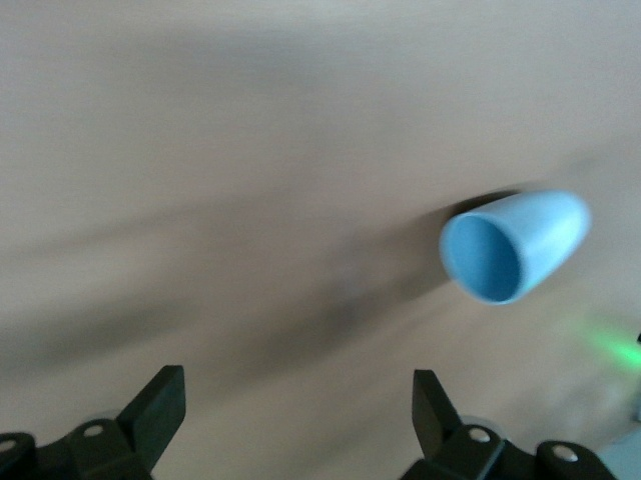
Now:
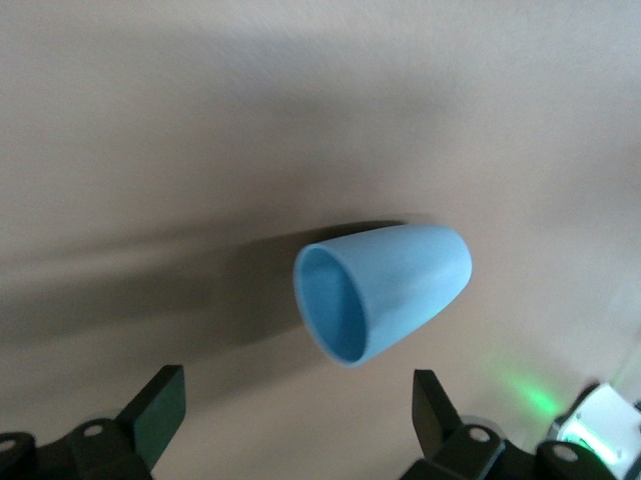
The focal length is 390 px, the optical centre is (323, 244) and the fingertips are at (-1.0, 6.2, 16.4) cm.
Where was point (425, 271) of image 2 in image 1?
[560, 225]
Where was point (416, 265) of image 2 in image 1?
[554, 220]
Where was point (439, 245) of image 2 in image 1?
[565, 204]
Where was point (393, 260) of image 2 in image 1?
[538, 218]
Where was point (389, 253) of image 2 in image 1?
[533, 213]
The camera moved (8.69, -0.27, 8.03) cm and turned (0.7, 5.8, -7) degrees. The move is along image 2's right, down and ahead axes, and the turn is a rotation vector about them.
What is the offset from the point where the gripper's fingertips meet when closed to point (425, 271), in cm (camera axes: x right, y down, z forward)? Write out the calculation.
Same point in image 1: (560, 225)
Lens distortion: small
With the camera's turn undone = (560, 225) rotated by (-0.7, -5.8, 7) degrees = (509, 256)
Disparity in x = 509 − 425 = 84 px
Pixels from centre = 509 − 323 = 186 px
Depth = (focal length × move right − pixels from centre × move ahead) / disparity = (390 × 8.69 − 186 × 8.03) / 84 = (3389.1 − 1493.58) / 84 = 1895.52 / 84 = 22.6 cm
Right of the camera = (x − centre x) × depth / focal length = (425 − 323) × 22.6 / 390 = 5.9 cm
Down from the camera = (y − centre y) × depth / focal length = (271 − 244) × 22.6 / 390 = 1.6 cm
From the fingertips = (right, down, depth) − fingertips = (5.9, 1.6, 22.6) − (-1.0, 6.2, 16.4) = (6.9, -4.6, 6.2) cm
Between the fingers? no
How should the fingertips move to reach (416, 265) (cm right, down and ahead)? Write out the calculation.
Same point in image 1: (554, 220)
Lens distortion: small
With the camera's turn undone = (554, 220) rotated by (-0.7, -5.8, 7) degrees = (504, 250)
Disparity in x = 504 − 416 = 88 px
Pixels from centre = 504 − 323 = 181 px
Depth = (focal length × move right − pixels from centre × move ahead) / disparity = (390 × 8.69 − 181 × 8.03) / 88 = (3389.1 − 1453.43) / 88 = 1935.67 / 88 = 22.0 cm
Right of the camera = (x − centre x) × depth / focal length = (416 − 323) × 22.0 / 390 = 5.2 cm
Down from the camera = (y − centre y) × depth / focal length = (265 − 244) × 22.0 / 390 = 1.2 cm
From the fingertips = (right, down, depth) − fingertips = (5.2, 1.2, 22.0) − (-1.0, 6.2, 16.4) = (6.2, -5.0, 5.6) cm
Between the fingers? no
